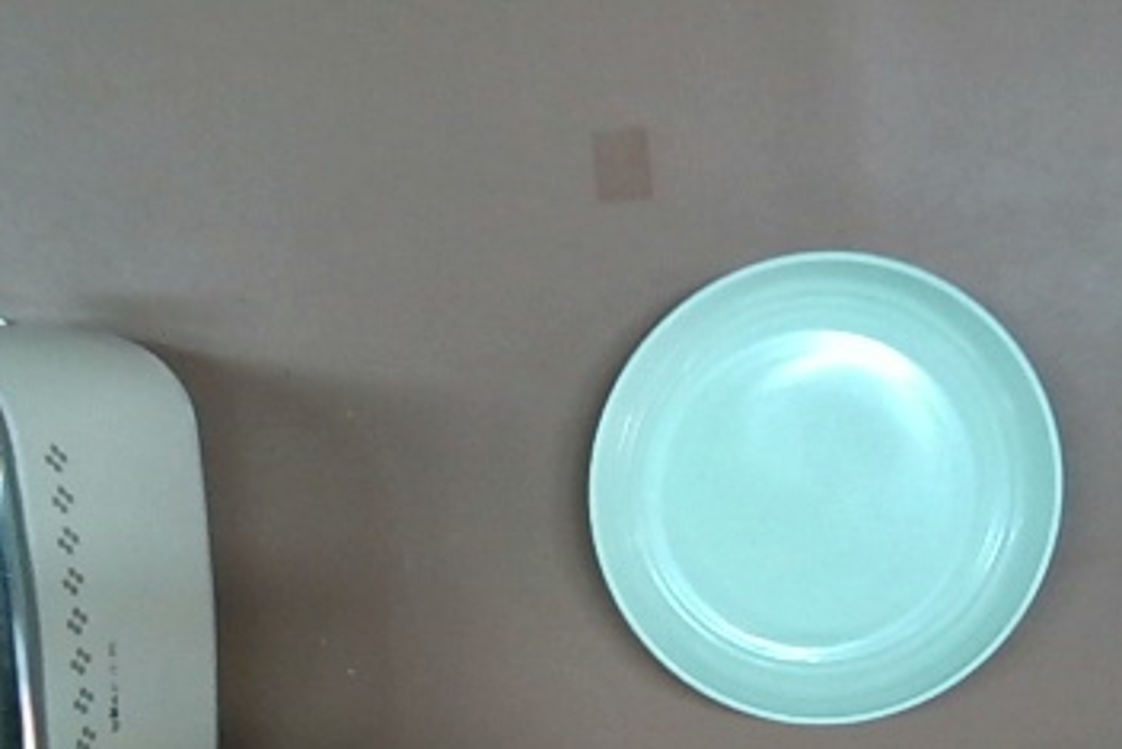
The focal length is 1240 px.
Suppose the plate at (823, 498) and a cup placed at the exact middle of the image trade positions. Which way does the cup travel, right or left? Right.
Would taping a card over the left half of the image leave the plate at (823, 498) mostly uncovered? Yes.
